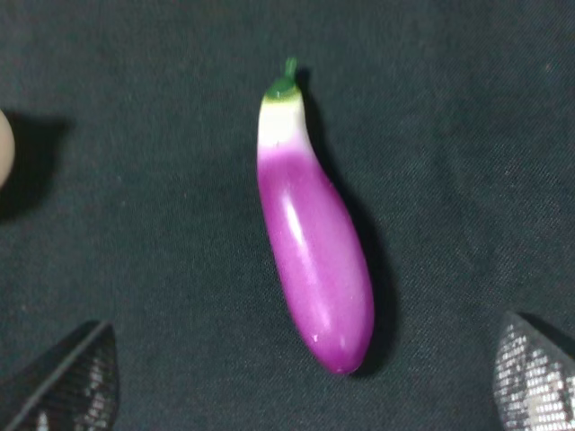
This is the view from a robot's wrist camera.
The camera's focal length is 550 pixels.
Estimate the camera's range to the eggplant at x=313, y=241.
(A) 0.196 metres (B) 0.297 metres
(B) 0.297 metres
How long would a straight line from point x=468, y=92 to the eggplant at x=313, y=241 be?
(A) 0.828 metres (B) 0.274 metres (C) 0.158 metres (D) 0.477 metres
(C) 0.158 metres
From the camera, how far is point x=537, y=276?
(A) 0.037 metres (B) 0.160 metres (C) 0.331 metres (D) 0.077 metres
(C) 0.331 metres
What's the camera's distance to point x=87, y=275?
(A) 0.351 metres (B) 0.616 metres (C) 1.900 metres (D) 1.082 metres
(A) 0.351 metres
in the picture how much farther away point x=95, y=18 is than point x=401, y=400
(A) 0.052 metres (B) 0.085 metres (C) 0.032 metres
(B) 0.085 metres
